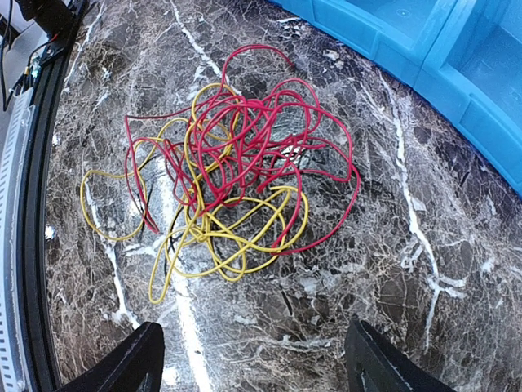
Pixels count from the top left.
how far away is the blue plastic bin near <394, 33> from the camera in this shot
[cm] Answer in JSON. -> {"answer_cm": 16.2}
What lateral offset do the fingertips have to make up to be aligned with the blue plastic bin near <394, 33>, in cm? Answer in JSON. Use signs: + is right. -> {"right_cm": 10.2}
up or down in the picture so the gripper points at the blue plastic bin near <394, 33>
Answer in JSON. -> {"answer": "up"}
